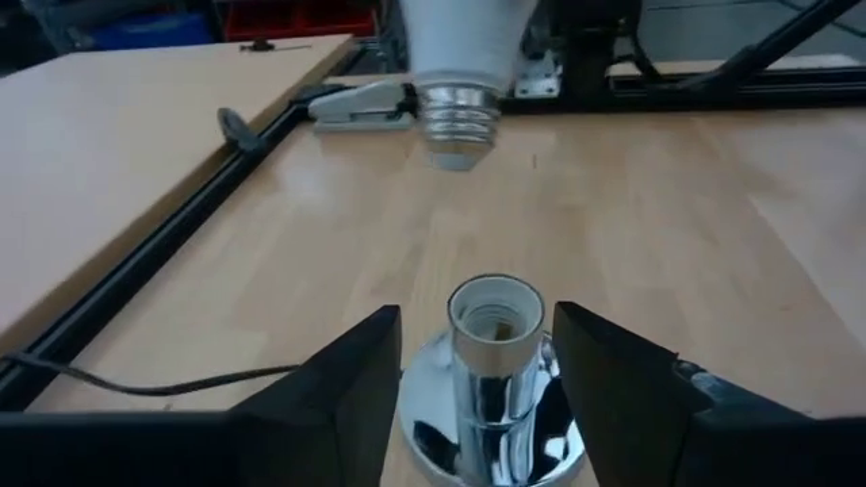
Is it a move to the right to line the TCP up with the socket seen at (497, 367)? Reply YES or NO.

YES

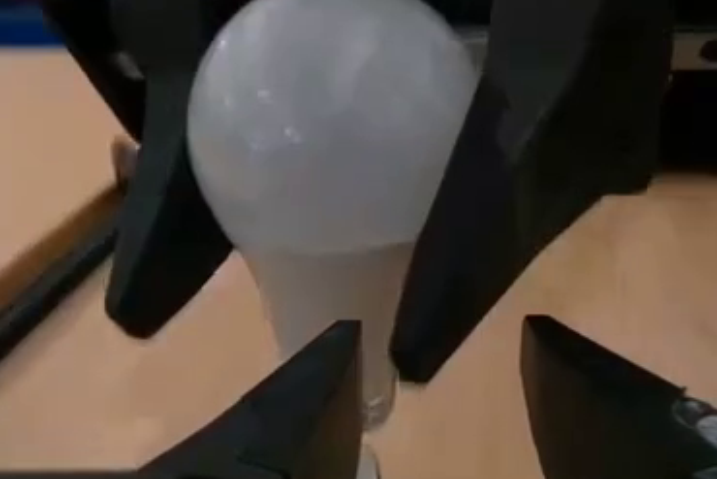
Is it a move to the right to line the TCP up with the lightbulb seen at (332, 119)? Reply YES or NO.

NO

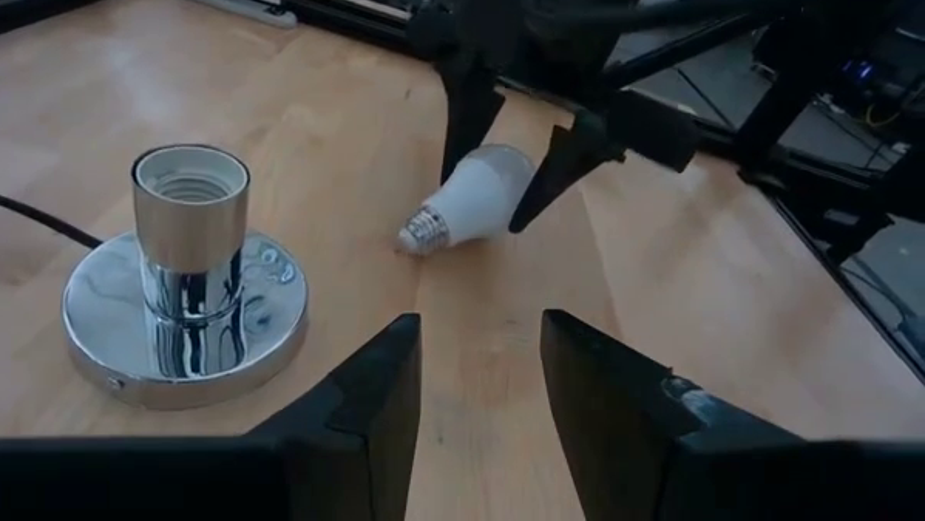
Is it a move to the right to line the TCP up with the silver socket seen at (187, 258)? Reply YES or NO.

NO

